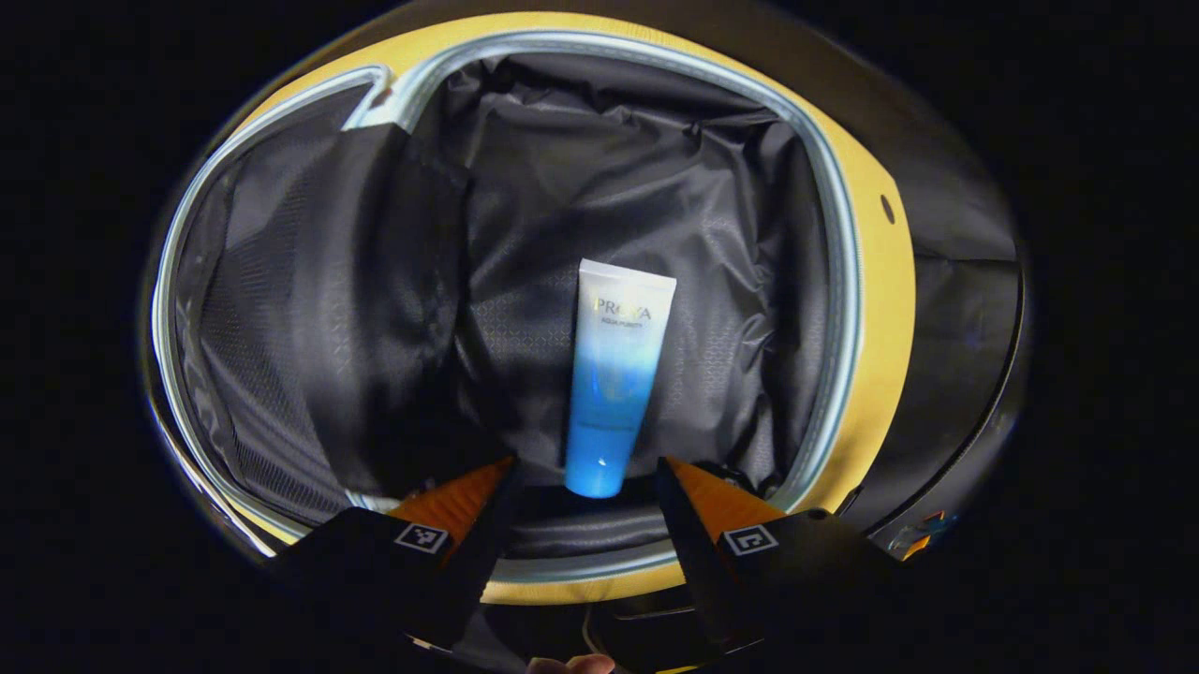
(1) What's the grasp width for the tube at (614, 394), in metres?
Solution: About 0.038 m across.
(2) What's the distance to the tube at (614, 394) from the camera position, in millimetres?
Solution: Roughly 136 mm from the viewpoint.
